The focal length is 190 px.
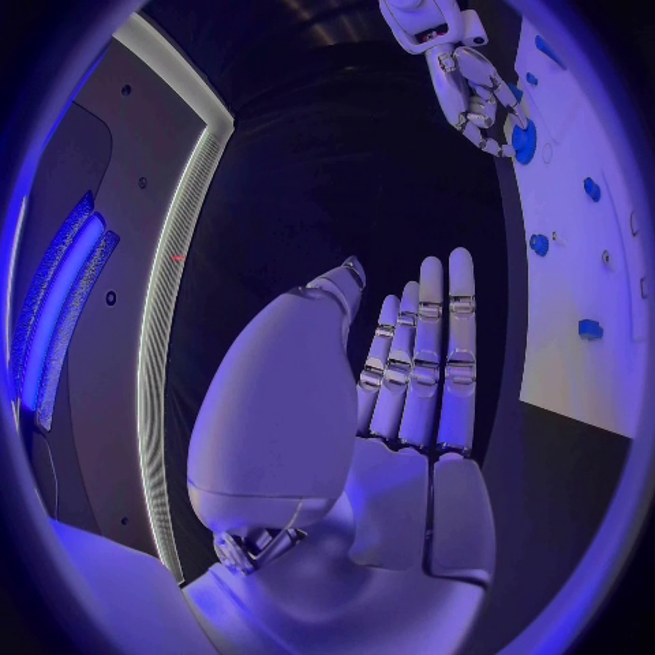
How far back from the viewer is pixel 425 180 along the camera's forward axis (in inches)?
22.01

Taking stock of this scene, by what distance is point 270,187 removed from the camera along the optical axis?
2.564 feet

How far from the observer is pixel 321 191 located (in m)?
0.690

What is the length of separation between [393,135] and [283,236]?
23.94 inches

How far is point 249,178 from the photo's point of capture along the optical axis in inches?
33.32

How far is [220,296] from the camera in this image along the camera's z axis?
2.647 ft

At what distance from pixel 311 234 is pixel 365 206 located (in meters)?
0.217

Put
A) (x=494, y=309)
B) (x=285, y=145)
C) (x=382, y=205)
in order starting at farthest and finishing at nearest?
1. (x=285, y=145)
2. (x=382, y=205)
3. (x=494, y=309)

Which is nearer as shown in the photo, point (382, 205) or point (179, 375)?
point (382, 205)

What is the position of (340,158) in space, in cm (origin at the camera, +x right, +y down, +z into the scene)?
(5.0, -58.6, 68.1)

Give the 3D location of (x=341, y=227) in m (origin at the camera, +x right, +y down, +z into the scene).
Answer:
(0.047, -0.296, 0.646)

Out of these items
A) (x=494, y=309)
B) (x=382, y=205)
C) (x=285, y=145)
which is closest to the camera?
(x=494, y=309)

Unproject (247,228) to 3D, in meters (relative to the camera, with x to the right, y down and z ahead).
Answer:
(-0.388, -0.381, 0.796)

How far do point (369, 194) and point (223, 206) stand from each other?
32.34 inches

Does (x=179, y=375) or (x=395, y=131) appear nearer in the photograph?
(x=395, y=131)

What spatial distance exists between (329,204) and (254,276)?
1.285ft

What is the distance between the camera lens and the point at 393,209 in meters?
0.591

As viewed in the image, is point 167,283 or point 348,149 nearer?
point 348,149

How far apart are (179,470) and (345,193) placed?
5.168 feet

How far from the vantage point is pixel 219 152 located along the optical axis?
3.399 ft

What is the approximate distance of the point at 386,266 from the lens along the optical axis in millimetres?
583

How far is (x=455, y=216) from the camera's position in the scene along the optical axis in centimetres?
51.0

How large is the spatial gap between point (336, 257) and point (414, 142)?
54.2cm
